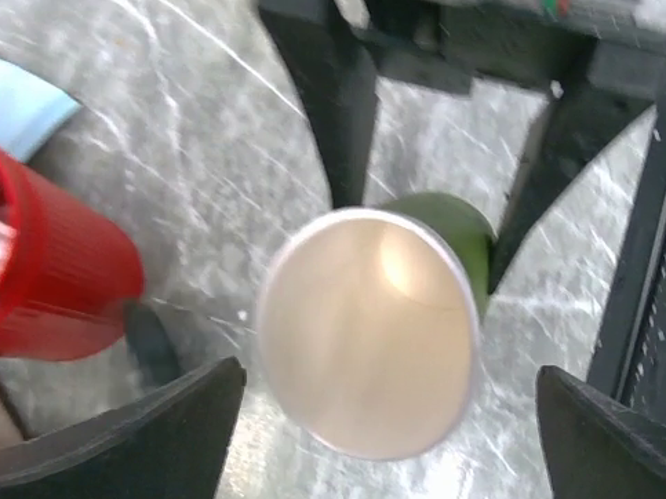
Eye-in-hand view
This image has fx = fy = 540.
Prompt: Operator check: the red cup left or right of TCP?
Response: Pretty sure it's left.

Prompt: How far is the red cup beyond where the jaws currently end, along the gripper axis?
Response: Estimated 9 centimeters.

